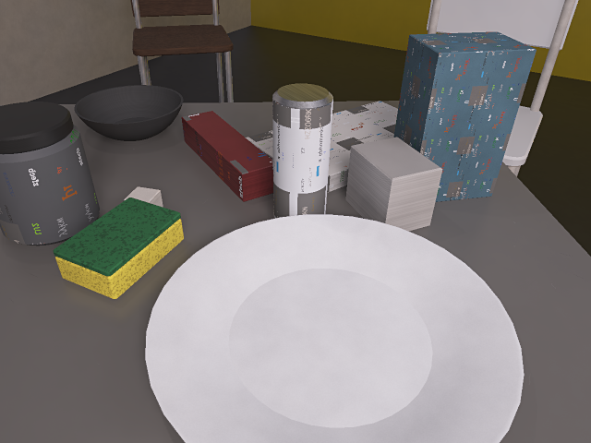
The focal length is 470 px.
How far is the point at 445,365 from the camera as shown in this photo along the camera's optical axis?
0.332m

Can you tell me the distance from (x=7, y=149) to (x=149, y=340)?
0.202 meters

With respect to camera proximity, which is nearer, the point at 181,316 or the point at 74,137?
the point at 181,316

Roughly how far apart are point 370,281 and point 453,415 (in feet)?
0.445

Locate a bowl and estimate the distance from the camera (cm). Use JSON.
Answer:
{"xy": [129, 111], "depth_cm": 68.0}

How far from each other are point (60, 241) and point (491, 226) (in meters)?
0.423

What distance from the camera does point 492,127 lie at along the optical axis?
1.566ft

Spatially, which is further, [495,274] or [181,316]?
[495,274]

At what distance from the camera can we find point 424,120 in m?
0.460

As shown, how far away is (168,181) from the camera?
21.41 inches

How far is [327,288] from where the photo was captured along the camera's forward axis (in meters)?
0.397

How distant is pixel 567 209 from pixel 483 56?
5.734 feet

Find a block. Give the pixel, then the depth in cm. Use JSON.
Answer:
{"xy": [392, 184], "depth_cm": 42.6}

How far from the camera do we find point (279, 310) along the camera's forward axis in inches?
14.78

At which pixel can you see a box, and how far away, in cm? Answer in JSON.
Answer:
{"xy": [463, 105], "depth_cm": 45.5}

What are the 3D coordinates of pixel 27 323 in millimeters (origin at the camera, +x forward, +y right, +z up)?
(365, -207, -79)

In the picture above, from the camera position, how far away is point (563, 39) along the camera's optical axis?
1.414 meters

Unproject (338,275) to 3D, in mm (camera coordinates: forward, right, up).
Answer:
(411, 37, -47)

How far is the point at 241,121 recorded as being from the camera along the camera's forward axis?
2.254 feet
